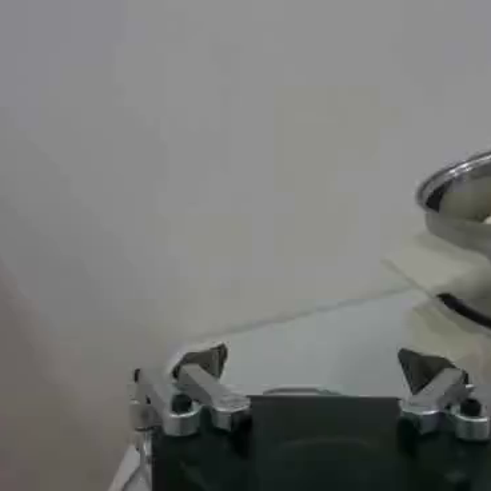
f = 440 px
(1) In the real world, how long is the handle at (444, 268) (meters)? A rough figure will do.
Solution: 0.07 meters
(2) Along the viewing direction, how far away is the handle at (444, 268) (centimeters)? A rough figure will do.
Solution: 28 centimeters
